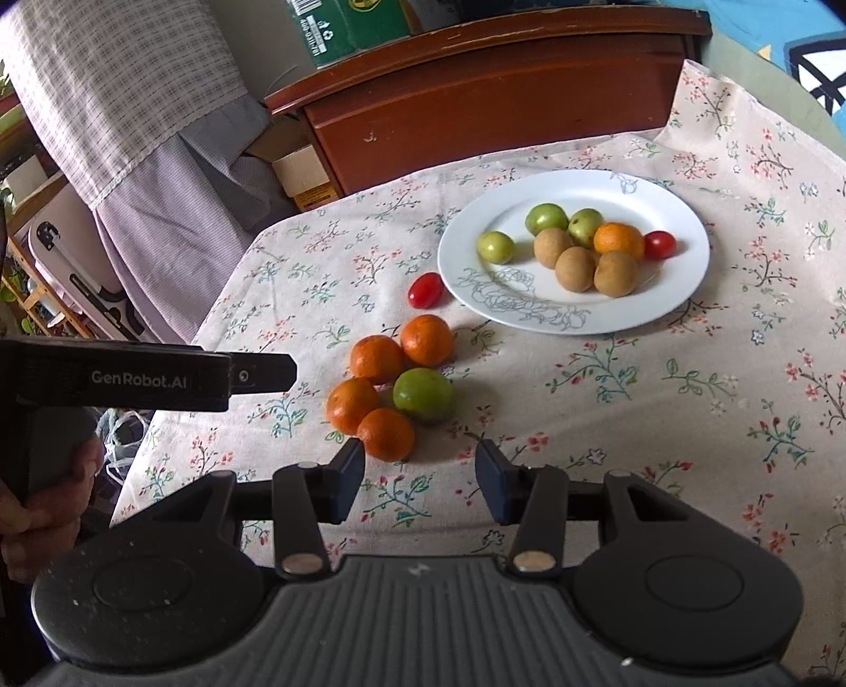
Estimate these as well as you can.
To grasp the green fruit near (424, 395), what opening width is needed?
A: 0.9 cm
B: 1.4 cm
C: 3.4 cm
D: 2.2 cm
C
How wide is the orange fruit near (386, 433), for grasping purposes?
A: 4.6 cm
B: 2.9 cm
B
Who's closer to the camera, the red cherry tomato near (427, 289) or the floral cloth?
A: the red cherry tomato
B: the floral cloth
B
